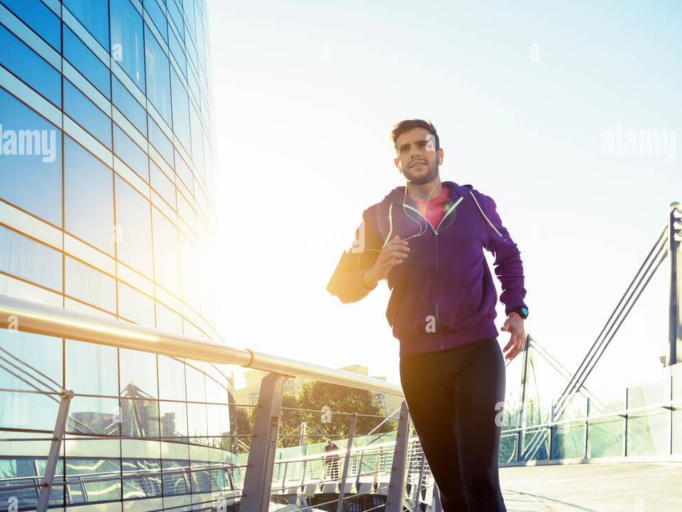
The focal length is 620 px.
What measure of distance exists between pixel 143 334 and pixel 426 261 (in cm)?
134

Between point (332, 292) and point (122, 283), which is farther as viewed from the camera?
point (122, 283)

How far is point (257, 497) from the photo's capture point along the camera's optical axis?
223 cm

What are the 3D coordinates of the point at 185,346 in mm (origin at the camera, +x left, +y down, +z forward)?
(477, 278, 1884)

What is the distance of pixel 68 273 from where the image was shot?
38.8 feet

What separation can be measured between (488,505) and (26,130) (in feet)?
38.9

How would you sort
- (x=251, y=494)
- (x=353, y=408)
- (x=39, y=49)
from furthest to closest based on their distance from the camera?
(x=353, y=408), (x=39, y=49), (x=251, y=494)

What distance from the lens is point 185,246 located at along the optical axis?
58.8 ft

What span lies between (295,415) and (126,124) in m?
63.2

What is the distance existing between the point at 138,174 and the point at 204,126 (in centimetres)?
795

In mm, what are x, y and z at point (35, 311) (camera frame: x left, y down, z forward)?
(706, 129, 1412)

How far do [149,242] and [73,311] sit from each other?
567 inches

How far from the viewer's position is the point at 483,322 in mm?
2552

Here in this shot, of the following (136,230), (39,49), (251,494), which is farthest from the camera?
(136,230)

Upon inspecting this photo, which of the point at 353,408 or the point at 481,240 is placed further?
the point at 353,408

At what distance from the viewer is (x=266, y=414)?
2.39 metres

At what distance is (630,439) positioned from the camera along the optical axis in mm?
12974

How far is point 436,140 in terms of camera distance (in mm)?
2906

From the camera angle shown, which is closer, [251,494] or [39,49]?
[251,494]

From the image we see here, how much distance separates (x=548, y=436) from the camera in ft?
60.5

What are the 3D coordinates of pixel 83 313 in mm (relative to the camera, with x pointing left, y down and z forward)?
(630, 142, 1501)

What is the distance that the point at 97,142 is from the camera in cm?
1389

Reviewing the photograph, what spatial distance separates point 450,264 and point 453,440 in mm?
726
